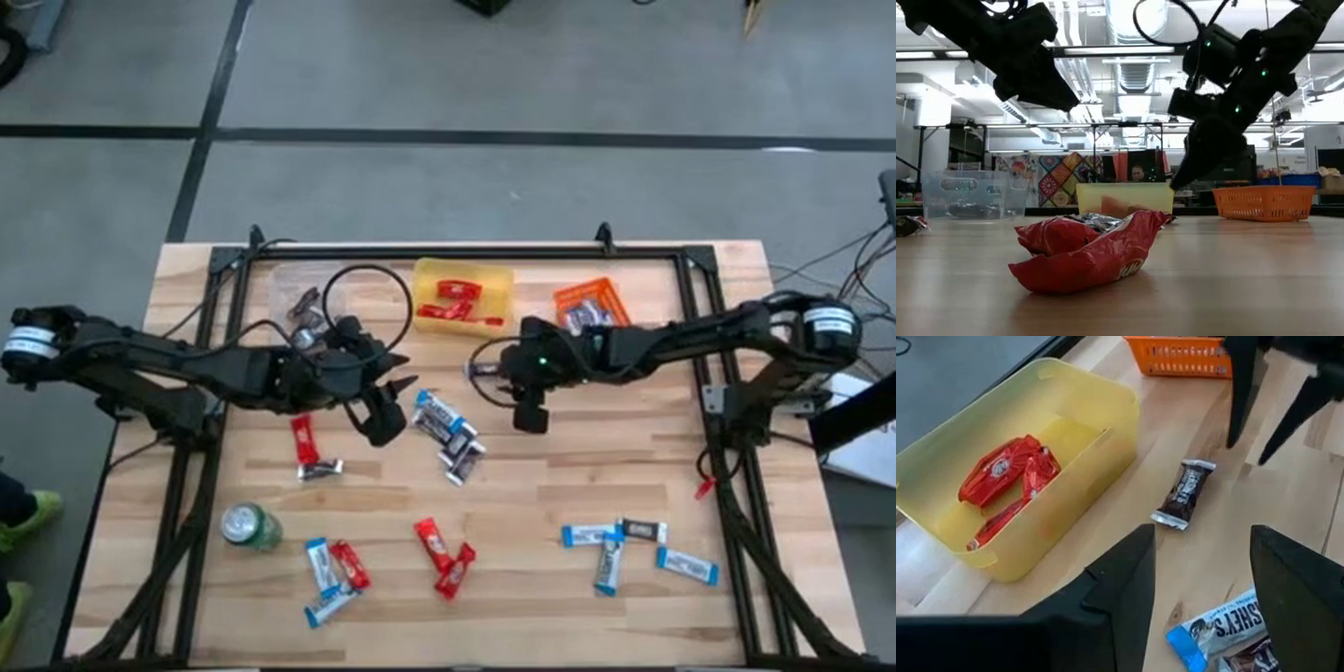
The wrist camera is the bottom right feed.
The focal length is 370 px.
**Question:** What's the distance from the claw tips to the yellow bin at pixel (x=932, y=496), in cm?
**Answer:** That's about 30cm.

